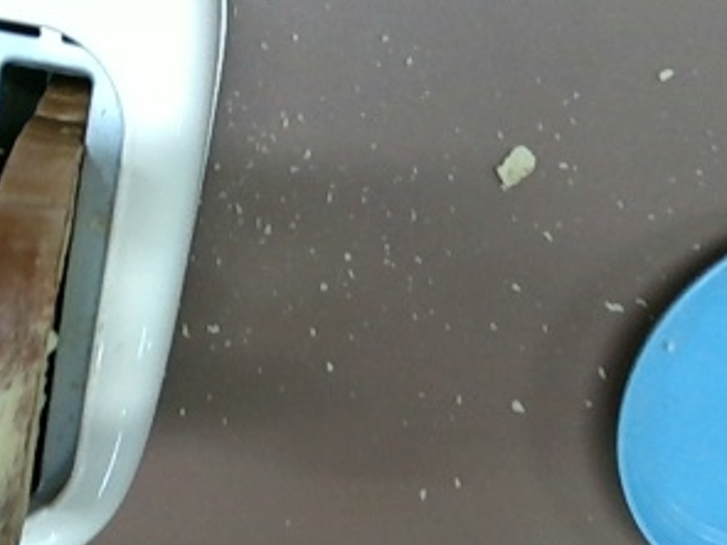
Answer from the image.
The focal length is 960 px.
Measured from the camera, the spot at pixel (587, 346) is 0.472 metres away.
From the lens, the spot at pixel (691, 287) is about 0.447 metres away.
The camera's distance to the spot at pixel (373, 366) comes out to 0.458 metres.
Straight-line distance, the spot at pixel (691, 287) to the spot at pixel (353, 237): 0.149 metres.
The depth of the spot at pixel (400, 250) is 0.444 metres.
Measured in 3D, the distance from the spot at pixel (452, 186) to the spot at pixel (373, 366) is 0.092 metres.
